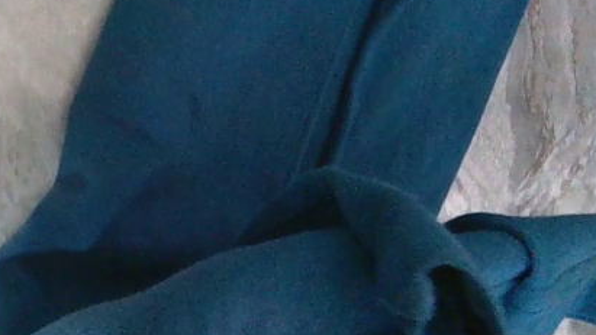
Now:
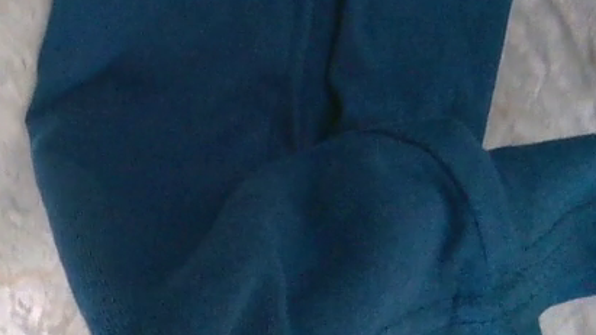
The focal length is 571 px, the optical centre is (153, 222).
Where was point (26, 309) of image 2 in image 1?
out of view
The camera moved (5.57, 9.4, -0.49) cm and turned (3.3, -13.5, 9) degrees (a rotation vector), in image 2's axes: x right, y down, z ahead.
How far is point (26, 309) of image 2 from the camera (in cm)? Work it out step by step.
Match in image 1: out of view, so can't triangulate
Depth by eye: about 22.4 cm
